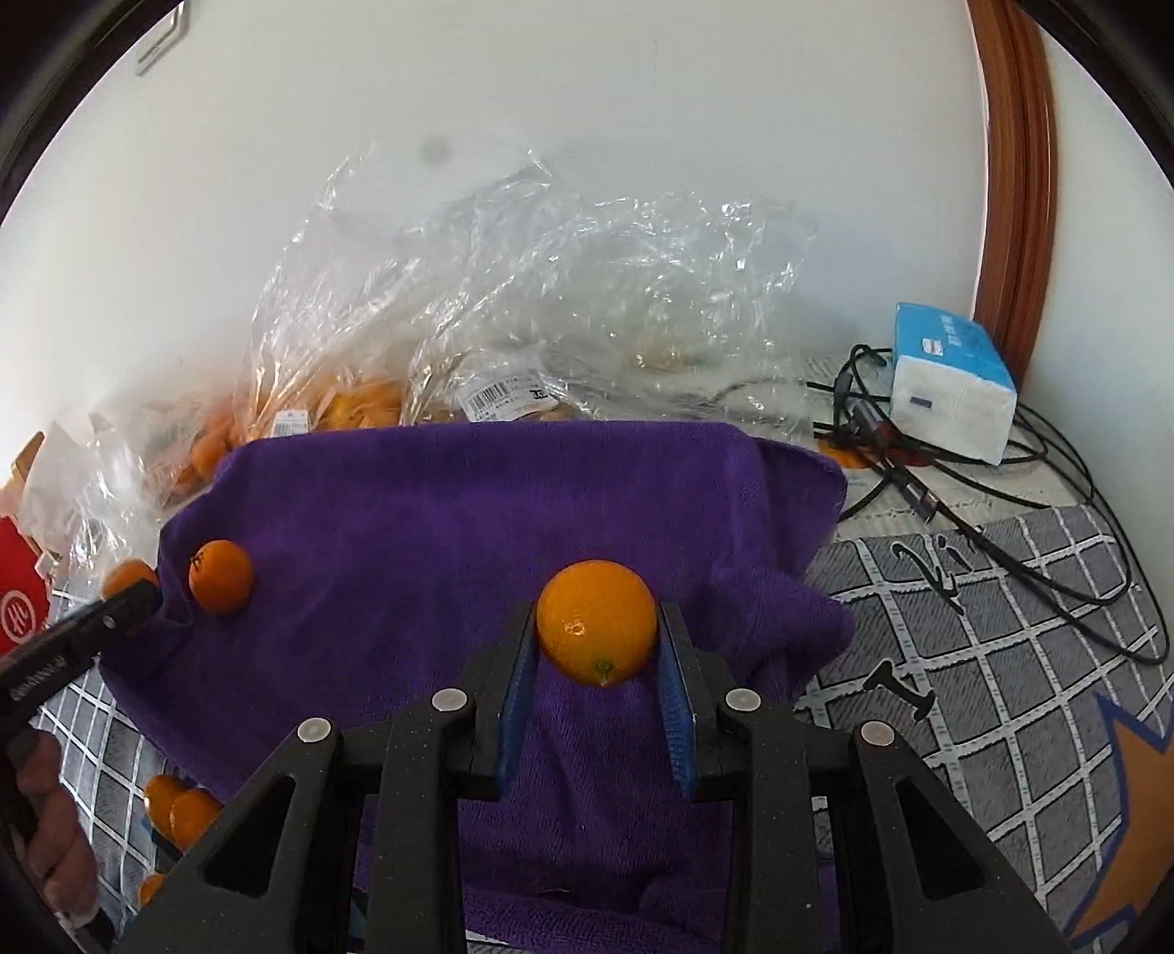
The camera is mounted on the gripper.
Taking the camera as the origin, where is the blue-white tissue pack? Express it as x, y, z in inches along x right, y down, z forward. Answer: (8.6, -2.5, 8.1)
